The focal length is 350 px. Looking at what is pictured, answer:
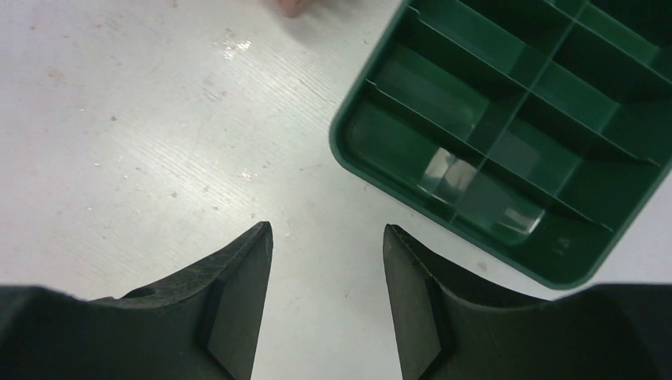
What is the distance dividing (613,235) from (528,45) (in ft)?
0.591

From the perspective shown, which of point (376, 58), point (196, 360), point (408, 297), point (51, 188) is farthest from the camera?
point (51, 188)

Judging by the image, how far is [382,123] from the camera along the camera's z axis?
33.1cm

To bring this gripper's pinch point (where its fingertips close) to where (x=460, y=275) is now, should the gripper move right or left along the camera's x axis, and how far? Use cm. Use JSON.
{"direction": "right", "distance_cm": 3.6}

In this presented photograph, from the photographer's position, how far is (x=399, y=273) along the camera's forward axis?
0.367 feet

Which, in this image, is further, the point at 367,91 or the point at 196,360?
the point at 367,91

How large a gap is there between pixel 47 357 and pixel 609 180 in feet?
1.219

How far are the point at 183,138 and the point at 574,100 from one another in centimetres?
38.1

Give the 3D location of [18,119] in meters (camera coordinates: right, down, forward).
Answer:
(-0.311, -0.069, 0.335)

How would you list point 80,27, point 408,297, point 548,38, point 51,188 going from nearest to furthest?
point 408,297 → point 548,38 → point 80,27 → point 51,188

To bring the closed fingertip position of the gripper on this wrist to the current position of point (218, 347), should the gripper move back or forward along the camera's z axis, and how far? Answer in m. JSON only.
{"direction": "back", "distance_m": 0.071}

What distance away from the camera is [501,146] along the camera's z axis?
333 millimetres

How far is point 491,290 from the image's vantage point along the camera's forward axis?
0.251 ft

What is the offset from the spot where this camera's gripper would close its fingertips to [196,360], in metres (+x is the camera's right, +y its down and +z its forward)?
(-0.024, 0.015, -0.083)

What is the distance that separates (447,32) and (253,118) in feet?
0.658

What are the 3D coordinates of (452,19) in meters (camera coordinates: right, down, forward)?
(0.110, -0.158, 0.317)

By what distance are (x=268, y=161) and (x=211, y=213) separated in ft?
0.259

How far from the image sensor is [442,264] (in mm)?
97

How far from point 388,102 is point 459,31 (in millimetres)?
108

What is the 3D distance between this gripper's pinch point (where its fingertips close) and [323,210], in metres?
0.197

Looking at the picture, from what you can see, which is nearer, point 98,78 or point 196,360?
point 196,360

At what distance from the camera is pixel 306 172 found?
0.341 meters

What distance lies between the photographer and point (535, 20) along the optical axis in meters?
0.281

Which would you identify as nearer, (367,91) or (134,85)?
(367,91)

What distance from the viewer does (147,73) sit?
0.328 meters

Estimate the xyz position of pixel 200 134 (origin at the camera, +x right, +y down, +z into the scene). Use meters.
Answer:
(-0.131, -0.054, 0.336)

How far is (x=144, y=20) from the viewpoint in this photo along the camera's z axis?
0.321m
